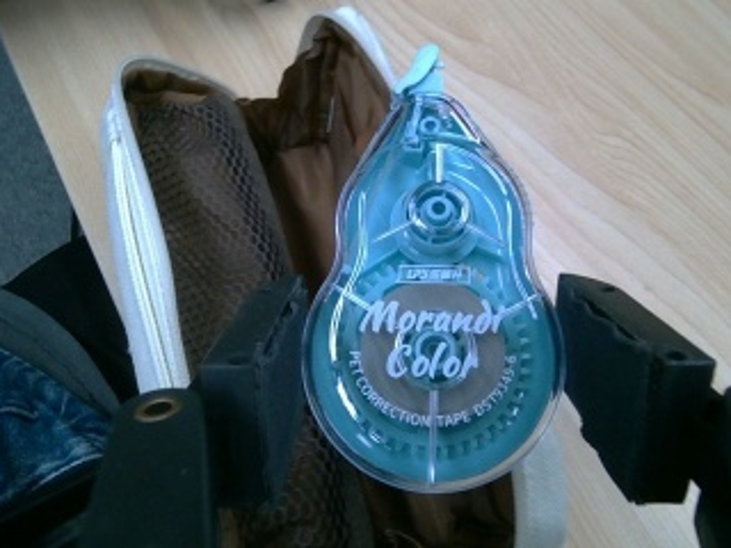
the surface at (183, 231) distance from the surface at (663, 156) - 25.7 centimetres
depth at the surface at (663, 156) - 27.3 centimetres
the surface at (74, 195) camera distance - 27.1 centimetres
